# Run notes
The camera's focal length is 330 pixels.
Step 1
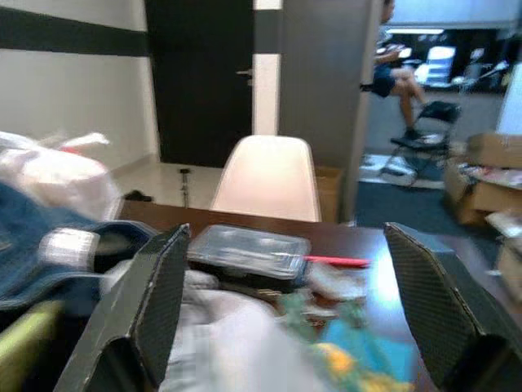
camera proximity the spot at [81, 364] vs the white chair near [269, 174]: The spot at [81, 364]
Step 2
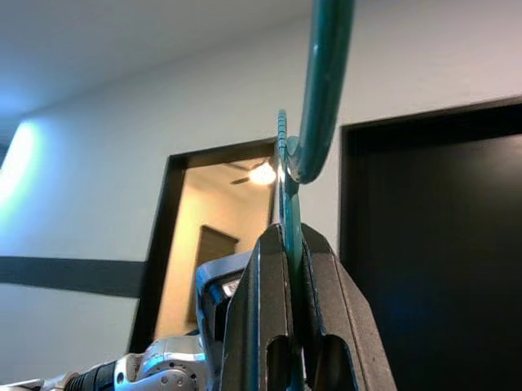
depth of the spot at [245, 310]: 7cm
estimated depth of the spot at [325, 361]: 7cm
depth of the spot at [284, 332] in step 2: 7cm
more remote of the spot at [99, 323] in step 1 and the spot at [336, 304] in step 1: The spot at [336, 304] in step 1
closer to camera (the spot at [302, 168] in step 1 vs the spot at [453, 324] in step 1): The spot at [453, 324] in step 1
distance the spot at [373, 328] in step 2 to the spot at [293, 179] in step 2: 4cm
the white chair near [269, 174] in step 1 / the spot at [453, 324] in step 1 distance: 94cm
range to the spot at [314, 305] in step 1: 40cm
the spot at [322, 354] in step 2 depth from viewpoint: 7cm
